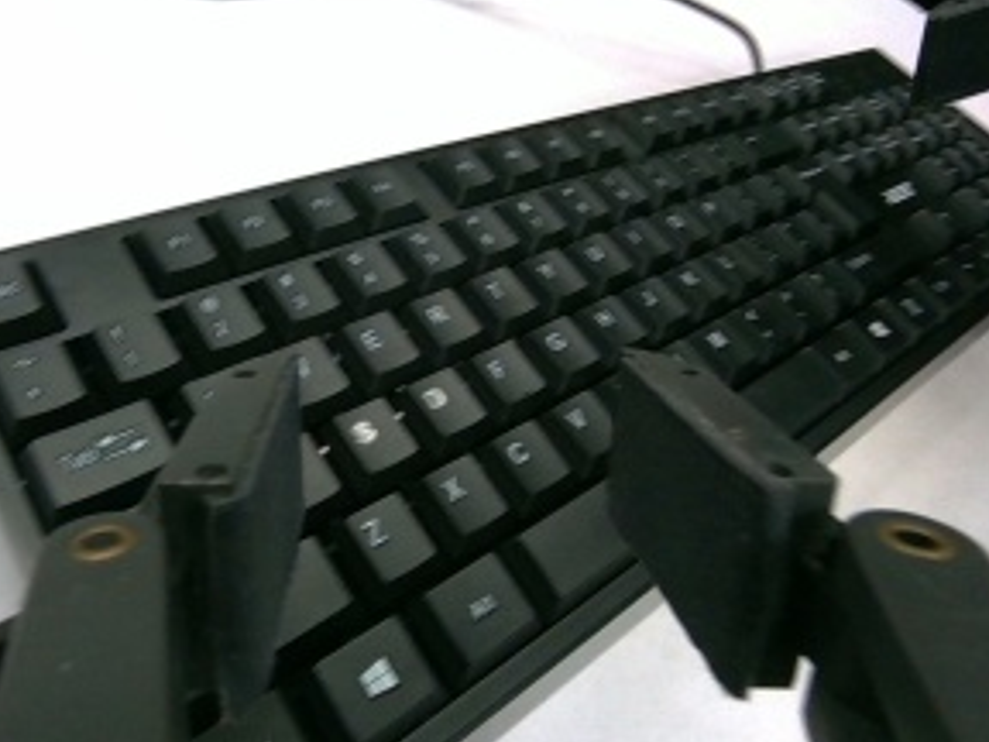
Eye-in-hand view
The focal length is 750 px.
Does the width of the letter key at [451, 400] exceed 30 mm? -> No
